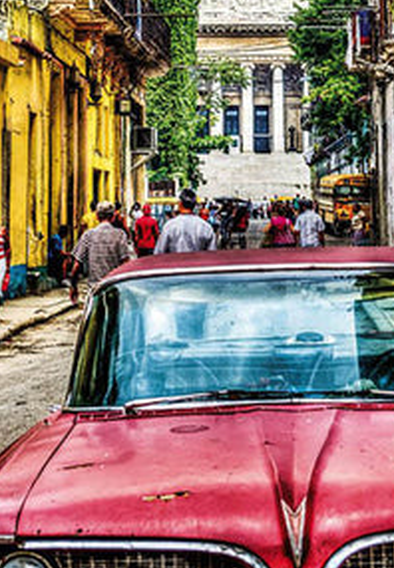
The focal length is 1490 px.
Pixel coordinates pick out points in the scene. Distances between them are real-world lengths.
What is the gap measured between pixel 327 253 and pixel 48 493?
172 cm

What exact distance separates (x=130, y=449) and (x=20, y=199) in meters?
20.5

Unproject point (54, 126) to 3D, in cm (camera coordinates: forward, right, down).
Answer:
(2714, -258, -287)

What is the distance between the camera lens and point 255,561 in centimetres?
354

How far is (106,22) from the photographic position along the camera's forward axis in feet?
93.2

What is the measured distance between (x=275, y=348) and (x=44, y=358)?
36.3 ft

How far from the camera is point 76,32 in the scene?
95.2 ft

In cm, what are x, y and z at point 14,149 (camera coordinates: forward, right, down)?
(2375, -288, -213)

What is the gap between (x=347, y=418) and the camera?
4.23 metres

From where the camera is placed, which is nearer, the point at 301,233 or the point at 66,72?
the point at 301,233

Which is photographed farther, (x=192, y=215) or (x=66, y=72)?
(x=66, y=72)

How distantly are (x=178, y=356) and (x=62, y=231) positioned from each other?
22939 mm

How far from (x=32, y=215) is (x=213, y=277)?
20540mm

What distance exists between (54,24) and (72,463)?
23171 mm

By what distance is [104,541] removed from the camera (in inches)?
143

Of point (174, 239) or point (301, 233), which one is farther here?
point (301, 233)

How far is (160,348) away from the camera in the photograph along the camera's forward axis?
476 centimetres

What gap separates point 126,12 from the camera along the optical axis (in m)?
31.4

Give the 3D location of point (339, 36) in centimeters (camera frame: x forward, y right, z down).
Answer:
(5296, 510, -890)

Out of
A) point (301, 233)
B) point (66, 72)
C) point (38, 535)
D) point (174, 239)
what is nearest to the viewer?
point (38, 535)

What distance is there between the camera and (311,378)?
458 centimetres

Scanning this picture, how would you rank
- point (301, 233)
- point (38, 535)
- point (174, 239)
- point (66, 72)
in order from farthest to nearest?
point (66, 72), point (301, 233), point (174, 239), point (38, 535)

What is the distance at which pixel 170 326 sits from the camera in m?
4.78
